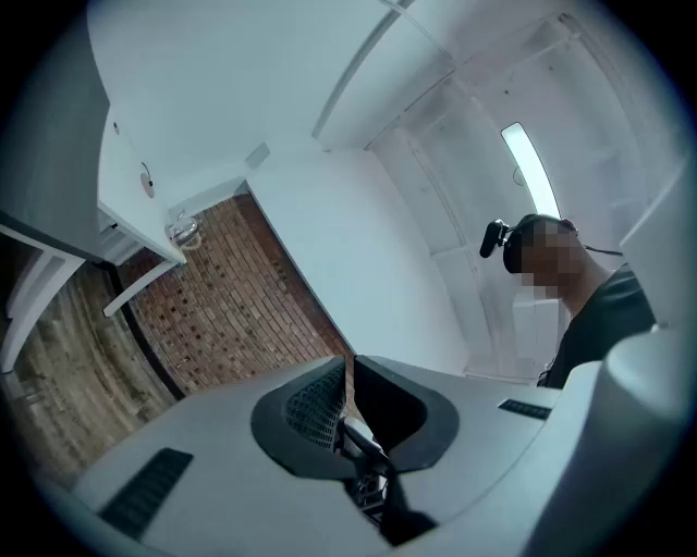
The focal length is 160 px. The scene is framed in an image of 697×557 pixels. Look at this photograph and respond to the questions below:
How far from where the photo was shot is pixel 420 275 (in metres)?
2.002

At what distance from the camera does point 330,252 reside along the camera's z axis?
1406 mm

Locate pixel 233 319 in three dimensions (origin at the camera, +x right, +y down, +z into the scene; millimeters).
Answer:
(-859, 323, 1073)

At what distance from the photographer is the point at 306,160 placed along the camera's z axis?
4.448ft

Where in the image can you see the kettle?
(186, 232)

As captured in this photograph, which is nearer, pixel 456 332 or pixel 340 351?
pixel 340 351

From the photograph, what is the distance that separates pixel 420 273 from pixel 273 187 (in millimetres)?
1889

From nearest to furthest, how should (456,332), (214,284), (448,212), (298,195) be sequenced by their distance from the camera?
(214,284)
(298,195)
(448,212)
(456,332)

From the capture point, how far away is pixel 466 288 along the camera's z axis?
6.697 ft

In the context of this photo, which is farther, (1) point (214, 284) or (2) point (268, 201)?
(2) point (268, 201)

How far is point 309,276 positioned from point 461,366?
307.1cm

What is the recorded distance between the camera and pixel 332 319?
134.5cm

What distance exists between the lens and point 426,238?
2.107 meters

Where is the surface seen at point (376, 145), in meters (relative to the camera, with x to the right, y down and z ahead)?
(0.373, -1.719, 1.790)

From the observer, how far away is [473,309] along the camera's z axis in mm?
2101

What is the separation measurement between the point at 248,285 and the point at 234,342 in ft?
1.475

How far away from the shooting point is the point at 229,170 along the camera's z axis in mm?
991

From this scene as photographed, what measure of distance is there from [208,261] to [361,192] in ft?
5.219
